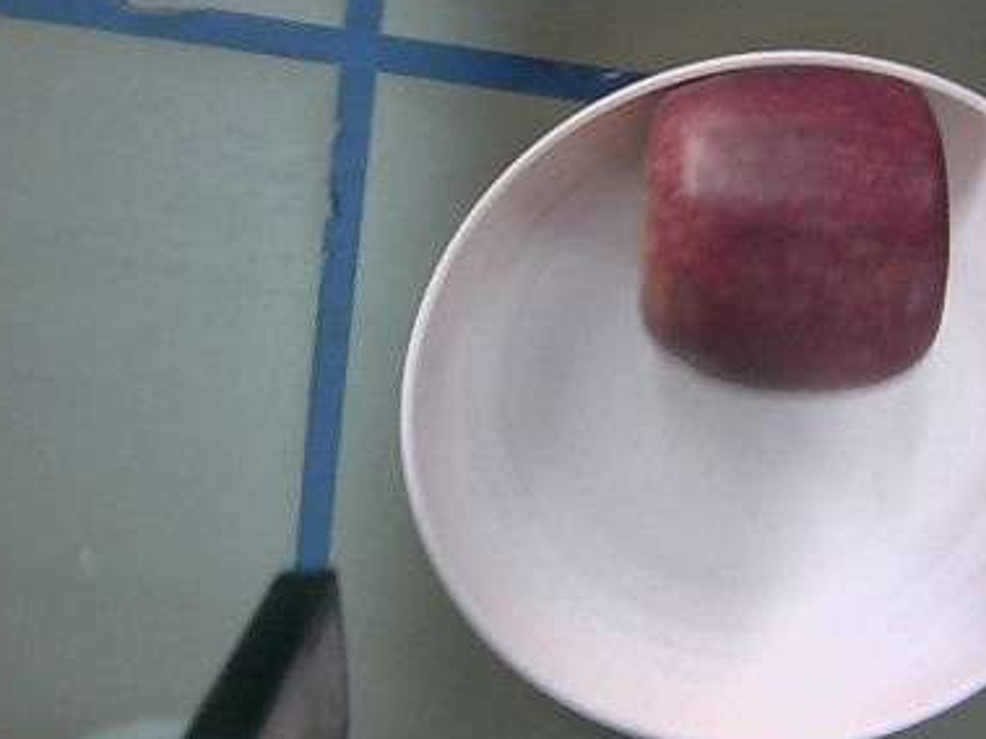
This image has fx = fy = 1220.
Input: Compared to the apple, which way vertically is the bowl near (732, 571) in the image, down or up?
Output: Down
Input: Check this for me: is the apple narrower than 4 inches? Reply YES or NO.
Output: YES
